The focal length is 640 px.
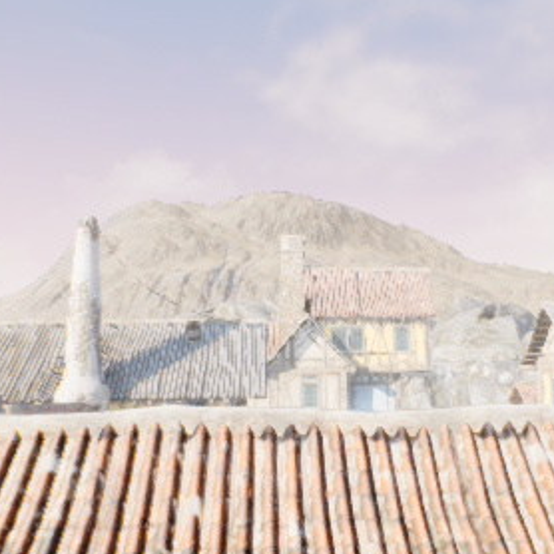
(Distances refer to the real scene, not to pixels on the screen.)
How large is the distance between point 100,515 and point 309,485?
1549mm

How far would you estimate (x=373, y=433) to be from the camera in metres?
5.27

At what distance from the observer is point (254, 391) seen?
73.0 ft

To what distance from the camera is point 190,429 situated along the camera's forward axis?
207 inches

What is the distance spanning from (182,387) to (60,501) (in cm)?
1812

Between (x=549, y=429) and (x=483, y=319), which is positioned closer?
(x=549, y=429)

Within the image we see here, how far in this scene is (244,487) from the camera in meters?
4.77

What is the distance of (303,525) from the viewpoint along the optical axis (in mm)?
4538

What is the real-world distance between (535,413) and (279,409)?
2.22 metres

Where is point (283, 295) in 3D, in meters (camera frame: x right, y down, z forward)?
(0.53, 1.36, 36.18)

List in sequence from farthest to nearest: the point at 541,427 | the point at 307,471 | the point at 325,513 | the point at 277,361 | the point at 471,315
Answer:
the point at 471,315 > the point at 277,361 > the point at 541,427 > the point at 307,471 > the point at 325,513

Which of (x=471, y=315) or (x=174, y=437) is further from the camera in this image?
(x=471, y=315)

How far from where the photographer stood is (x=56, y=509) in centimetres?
464

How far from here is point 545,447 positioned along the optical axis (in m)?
5.13

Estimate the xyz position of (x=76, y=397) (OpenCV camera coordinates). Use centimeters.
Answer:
(-648, 413, 2128)

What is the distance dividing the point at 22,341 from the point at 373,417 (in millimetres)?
22283

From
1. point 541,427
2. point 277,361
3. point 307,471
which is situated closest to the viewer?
point 307,471

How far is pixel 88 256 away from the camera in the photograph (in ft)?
74.0

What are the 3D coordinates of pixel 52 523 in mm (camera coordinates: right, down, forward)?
(-1566, 1775, 4537)

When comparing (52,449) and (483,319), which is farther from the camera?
(483,319)

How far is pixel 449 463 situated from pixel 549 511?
815 mm

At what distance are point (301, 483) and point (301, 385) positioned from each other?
28651 mm

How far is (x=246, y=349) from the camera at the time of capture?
24396mm
